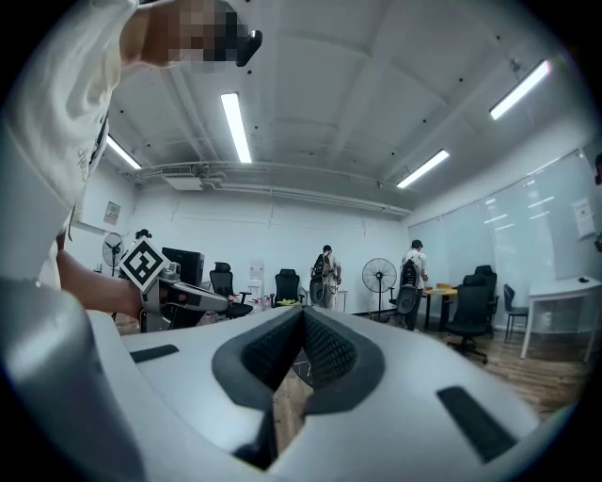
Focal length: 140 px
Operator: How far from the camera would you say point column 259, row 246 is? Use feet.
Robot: 10.2
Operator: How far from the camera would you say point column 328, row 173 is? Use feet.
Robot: 10.3
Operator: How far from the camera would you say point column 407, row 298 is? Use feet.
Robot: 6.5
